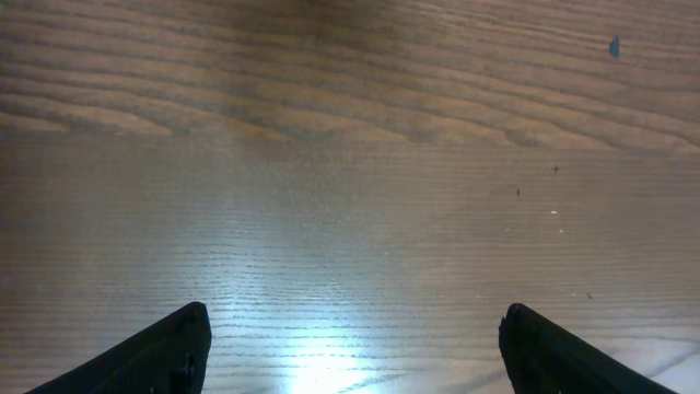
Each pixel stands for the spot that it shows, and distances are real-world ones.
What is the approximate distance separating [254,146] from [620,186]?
30.4 cm

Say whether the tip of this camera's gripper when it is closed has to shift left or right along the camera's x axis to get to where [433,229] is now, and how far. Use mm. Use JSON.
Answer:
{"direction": "right", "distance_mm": 62}

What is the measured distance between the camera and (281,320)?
258 millimetres

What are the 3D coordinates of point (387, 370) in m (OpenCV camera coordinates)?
(0.027, 0.136, 0.278)

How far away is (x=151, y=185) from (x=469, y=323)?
258 millimetres

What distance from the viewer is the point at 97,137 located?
224 mm

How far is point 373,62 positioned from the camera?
0.25 meters

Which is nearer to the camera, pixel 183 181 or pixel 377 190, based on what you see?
pixel 183 181

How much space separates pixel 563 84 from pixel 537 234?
122mm

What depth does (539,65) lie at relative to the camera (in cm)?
27.6

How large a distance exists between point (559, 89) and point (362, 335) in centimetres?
24.8

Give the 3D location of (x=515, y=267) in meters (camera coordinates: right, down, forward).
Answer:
(0.133, 0.058, 0.290)

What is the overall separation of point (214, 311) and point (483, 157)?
22.9 cm

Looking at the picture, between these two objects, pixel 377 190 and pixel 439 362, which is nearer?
pixel 377 190

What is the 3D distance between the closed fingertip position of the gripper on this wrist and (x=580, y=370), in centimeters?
5.3

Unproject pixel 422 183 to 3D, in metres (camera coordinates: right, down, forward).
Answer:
(0.052, -0.011, 0.267)

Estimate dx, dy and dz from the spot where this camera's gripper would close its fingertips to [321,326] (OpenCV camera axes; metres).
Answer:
(-0.023, 0.063, 0.169)

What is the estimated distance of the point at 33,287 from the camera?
0.738 ft

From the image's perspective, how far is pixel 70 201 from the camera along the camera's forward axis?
22.4cm

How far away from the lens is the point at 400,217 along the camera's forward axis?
0.27 metres

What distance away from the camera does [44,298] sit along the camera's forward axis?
0.744 ft

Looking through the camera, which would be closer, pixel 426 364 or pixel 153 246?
pixel 153 246

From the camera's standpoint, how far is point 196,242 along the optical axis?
9.50 inches

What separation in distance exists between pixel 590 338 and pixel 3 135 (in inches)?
18.25

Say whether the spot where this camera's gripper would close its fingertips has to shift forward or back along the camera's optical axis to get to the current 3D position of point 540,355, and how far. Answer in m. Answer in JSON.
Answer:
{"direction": "back", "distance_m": 0.019}
